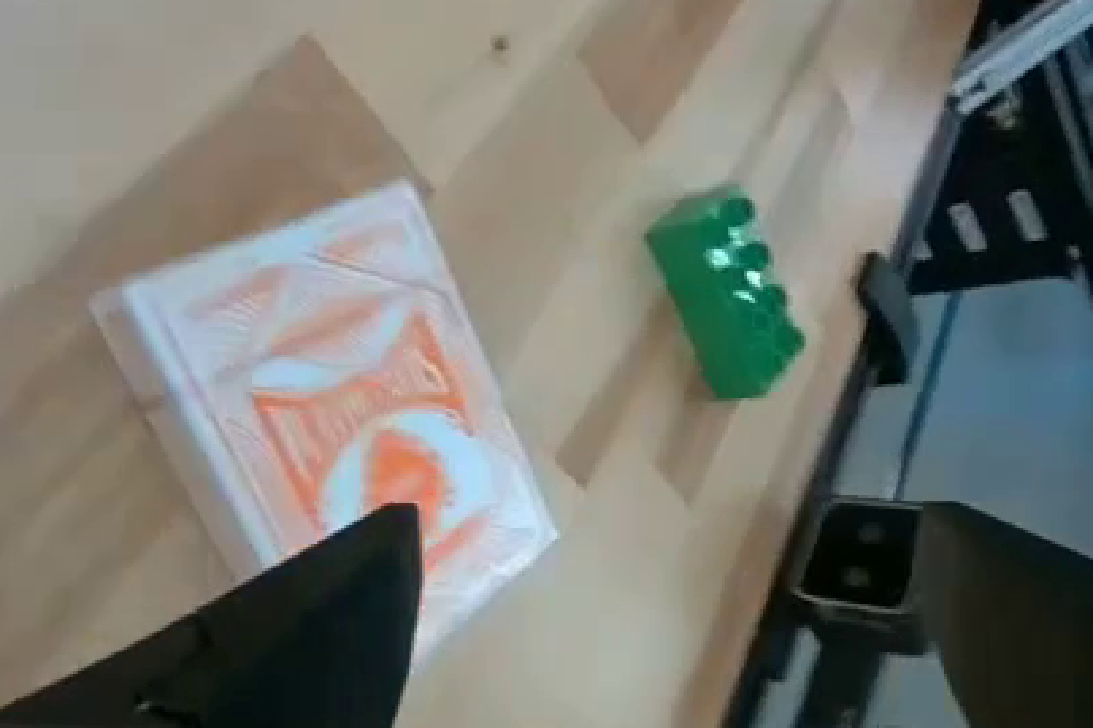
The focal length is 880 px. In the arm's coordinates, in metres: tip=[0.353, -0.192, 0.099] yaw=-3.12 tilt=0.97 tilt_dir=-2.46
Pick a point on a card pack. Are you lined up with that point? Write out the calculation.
Card pack: pixel (342, 426)
Spot straight below the gripper: (260, 545)
Error right in the picture ~ 0.006 m
Error up in the picture ~ 0.024 m
Picture right, in the arm's axes = (cos(yaw), sin(yaw)) = (cos(-3.12), sin(-3.12)) = (-1.000, -0.022)
Picture up, in the arm's axes = (-sin(yaw), cos(yaw)) = (0.022, -1.000)
Move = error right * picture right + error up * picture up = 0.006 * (-1.000, -0.022) + 0.024 * (0.022, -1.000) = (-0.005, -0.024) m
Goal = tip + move = (0.353, -0.192) + (-0.005, -0.024) = (0.348, -0.216) m
Length of the move = sqrt((-0.005)**2 + (-0.024)**2) = 0.025 m
Lined up (within 0.02 m)? 0.025 >= 0.02, so no
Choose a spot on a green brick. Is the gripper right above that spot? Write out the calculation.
Green brick: pixel (721, 301)
Spot straight below the gripper: (260, 545)
Error right in the picture ~ 0.139 m
Error up in the picture ~ 0.077 m
Picture right, in the arm's axes = (cos(yaw), sin(yaw)) = (cos(-3.12), sin(-3.12)) = (-1.000, -0.022)
Picture up, in the arm's axes = (-sin(yaw), cos(yaw)) = (0.022, -1.000)
Move = error right * picture right + error up * picture up = 0.139 * (-1.000, -0.022) + 0.077 * (0.022, -1.000) = (-0.137, -0.080) m
Goal = tip + move = (0.353, -0.192) + (-0.137, -0.080) = (0.216, -0.272) m
Length of the move = sqrt((-0.137)**2 + (-0.080)**2) = 0.159 m
Lined up (within 0.02 m)? 0.159 >= 0.02, so no
